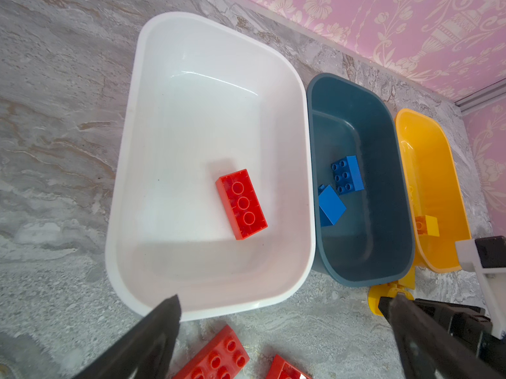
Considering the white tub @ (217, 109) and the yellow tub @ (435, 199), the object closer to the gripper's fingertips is the white tub.
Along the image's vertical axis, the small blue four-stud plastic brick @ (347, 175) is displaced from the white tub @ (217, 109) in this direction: down.
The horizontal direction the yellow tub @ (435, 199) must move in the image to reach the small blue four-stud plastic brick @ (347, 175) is left.
